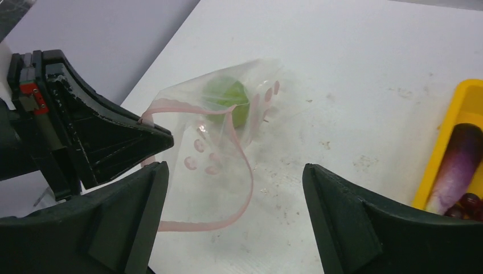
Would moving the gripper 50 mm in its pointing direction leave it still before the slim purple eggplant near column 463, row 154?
yep
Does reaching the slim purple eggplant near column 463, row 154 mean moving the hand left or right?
right
